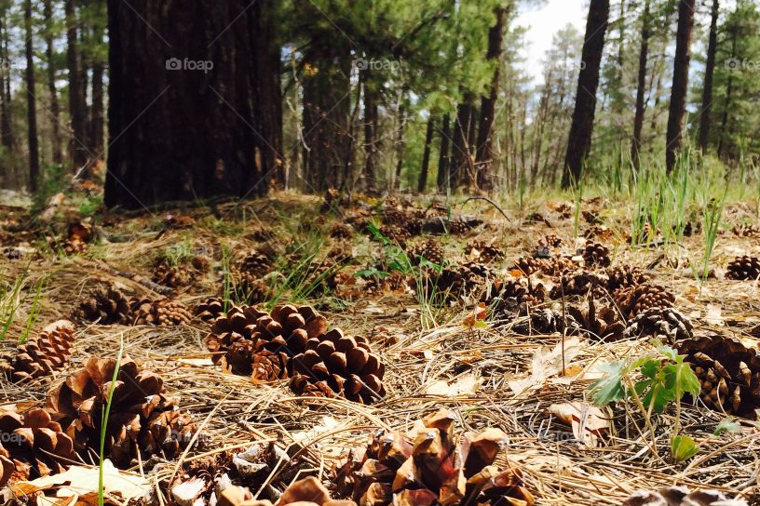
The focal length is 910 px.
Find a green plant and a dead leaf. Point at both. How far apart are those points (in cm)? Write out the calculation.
Green plant: pixel (104, 436), depth ≈ 37.1 cm
Dead leaf: pixel (89, 484), depth ≈ 40.5 cm
Offset across the image ≈ 2.8 cm
Depth offset = 40.5 − 37.1 = 3.4 cm
Straight-line distance = √(offset across the image² + depth offset²) = √(2.8² + 3.4²) = 4.4 cm
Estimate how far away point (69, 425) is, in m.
0.435
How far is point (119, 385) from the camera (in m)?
0.442
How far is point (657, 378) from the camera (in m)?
0.445
